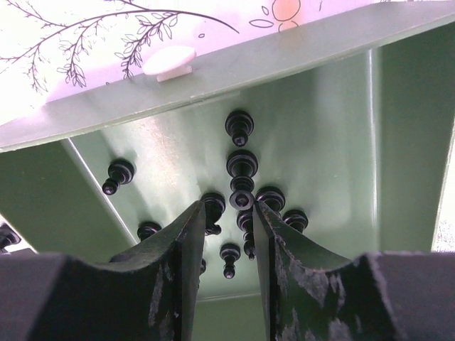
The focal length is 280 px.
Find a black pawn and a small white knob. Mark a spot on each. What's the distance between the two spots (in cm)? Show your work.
Black pawn: at (121, 170), depth ≈ 16.8 cm
Small white knob: at (166, 63), depth ≈ 10.0 cm
Gap in the image plane ≈ 5.8 cm
Depth gap = 16.8 - 10.0 = 6.8 cm
Straight-line distance = √(gap in the image plane² + depth gap²) = √(5.8² + 6.8²) = 8.9 cm
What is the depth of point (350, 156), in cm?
16.3
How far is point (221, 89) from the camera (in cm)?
7.9
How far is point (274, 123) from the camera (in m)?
0.15
